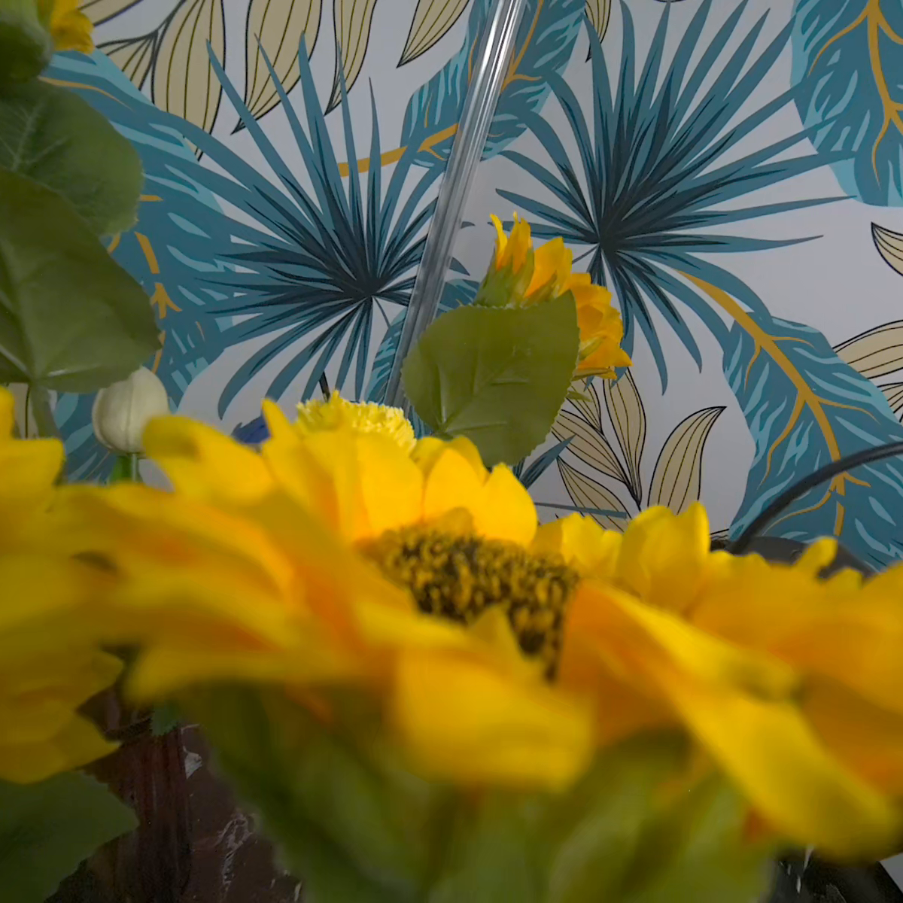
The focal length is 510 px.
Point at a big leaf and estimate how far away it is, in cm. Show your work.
Location: (488, 368)
Edges: (407, 395), (572, 374)
Size in pixels = sqrt((572 - 407)**2 + (395 - 374)**2) = 166 px
Real size ~ 7.5 cm
Distance = focal length * real size / size in pixels = 510 * 7.5 / 166 = 23.0 cm
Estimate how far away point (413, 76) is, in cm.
66.3
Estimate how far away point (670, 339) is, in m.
0.688
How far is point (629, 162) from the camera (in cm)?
67.4
